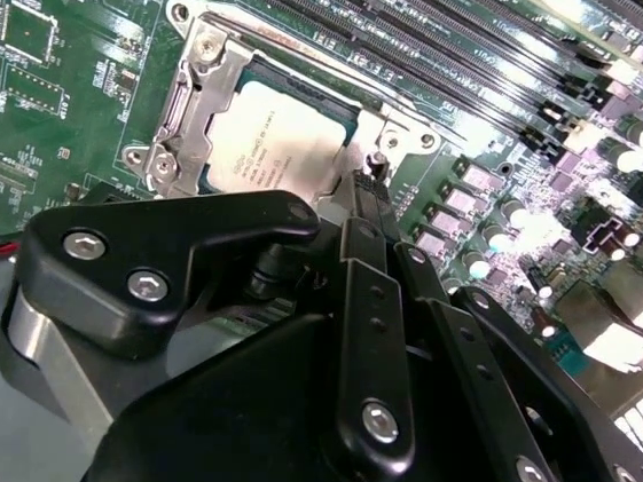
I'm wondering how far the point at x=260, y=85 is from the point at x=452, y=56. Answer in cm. The distance is about 6.3 centimeters.
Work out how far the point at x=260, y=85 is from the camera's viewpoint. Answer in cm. Somewhere near 14.8 centimeters.
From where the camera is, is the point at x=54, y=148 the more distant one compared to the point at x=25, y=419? yes
